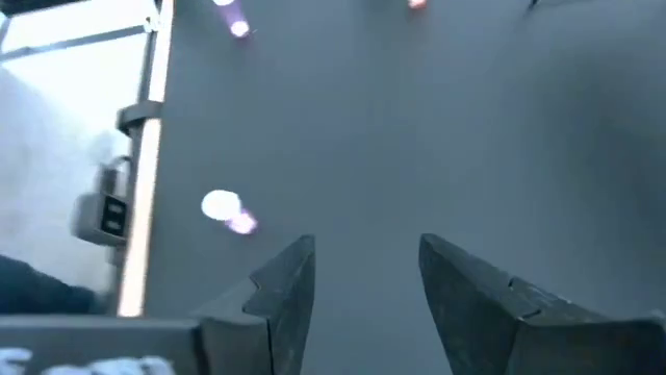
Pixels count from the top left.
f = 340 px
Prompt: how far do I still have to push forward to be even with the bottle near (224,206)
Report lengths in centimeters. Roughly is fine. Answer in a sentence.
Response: In the gripper's forward direction, the gap from the tips to the bottle near (224,206) measures 18 centimeters.

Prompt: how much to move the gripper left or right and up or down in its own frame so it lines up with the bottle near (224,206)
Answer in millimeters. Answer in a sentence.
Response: To center the bottle near (224,206) on the tool axis, the gripper moves 110 millimeters left and 64 millimeters down.

